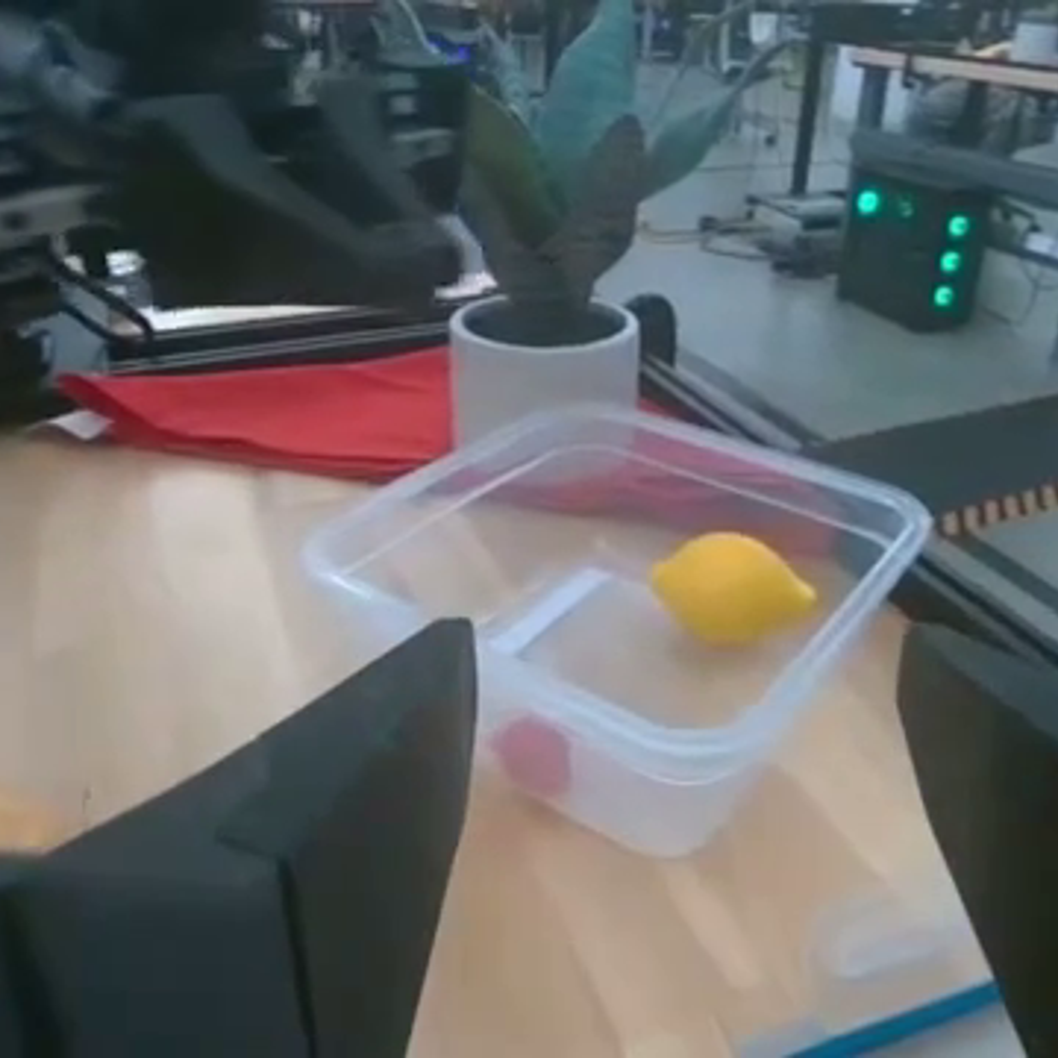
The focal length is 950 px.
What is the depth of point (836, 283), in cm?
373.2
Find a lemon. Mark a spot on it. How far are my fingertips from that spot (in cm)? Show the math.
Where the fingertips would meet: at (689, 681), depth ~ 10.9 cm
Lemon: at (733, 592), depth ~ 35.9 cm
Forward = object depth - fingertip depth = 35.9 - 10.9 = 25.0 cm
Right of the fingertips ~ 4.1 cm
Down from the fingertips ~ 0.9 cm
Distance = sqrt(forward**2 + right**2 + down**2) = sqrt(25.0**2 + 4.1**2 + 0.9**2) = 25.3 cm
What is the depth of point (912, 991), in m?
0.254
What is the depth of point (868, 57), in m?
3.627
